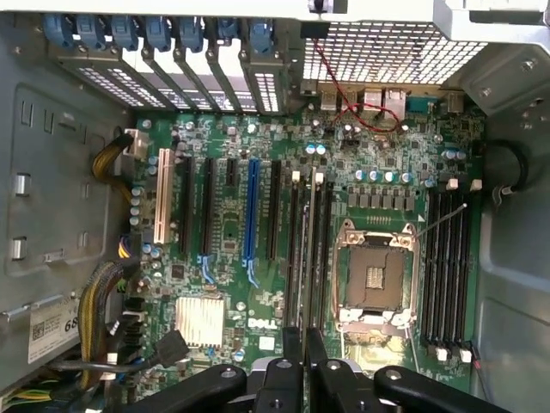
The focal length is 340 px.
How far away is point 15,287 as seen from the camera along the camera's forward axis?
200mm

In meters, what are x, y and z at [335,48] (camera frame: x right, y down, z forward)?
(0.040, -0.107, 0.222)

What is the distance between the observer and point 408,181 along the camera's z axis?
308mm

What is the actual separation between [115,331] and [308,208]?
20.0 cm

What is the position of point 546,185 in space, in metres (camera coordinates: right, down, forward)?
(0.186, -0.017, 0.227)

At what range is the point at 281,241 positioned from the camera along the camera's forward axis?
314mm

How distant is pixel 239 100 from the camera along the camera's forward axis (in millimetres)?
284

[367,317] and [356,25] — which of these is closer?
[356,25]

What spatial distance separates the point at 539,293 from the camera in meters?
0.23

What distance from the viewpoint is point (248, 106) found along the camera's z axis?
296mm

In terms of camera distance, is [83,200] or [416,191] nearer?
[83,200]

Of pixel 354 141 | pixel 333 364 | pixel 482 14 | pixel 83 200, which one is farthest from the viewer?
pixel 354 141

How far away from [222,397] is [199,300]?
233 mm

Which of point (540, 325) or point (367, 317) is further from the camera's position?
point (367, 317)

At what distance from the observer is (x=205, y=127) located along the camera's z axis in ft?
1.05

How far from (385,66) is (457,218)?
15.2 cm

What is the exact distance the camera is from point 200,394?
3.28 inches

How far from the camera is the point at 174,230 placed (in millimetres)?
319

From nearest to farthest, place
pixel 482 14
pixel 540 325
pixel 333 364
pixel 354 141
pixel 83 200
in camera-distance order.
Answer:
pixel 333 364 → pixel 482 14 → pixel 540 325 → pixel 83 200 → pixel 354 141

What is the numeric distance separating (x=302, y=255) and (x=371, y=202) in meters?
0.08

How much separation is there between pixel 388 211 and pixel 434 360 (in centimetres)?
14.2

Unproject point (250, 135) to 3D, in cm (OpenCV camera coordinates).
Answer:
(-2.2, -7.0, 31.7)

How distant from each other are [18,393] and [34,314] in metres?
0.09
